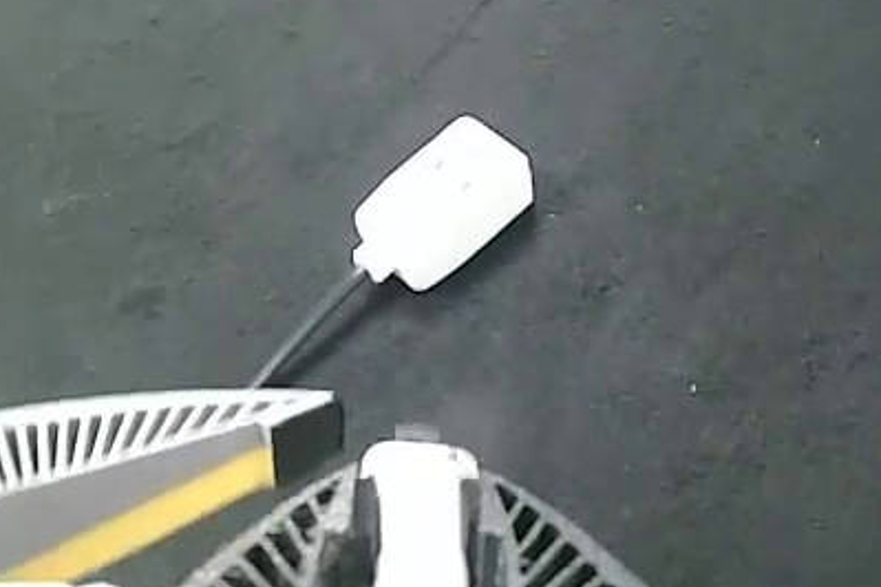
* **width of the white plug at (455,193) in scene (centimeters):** 3.2
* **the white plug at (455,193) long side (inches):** 2.2
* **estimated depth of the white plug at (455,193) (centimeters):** 28.6
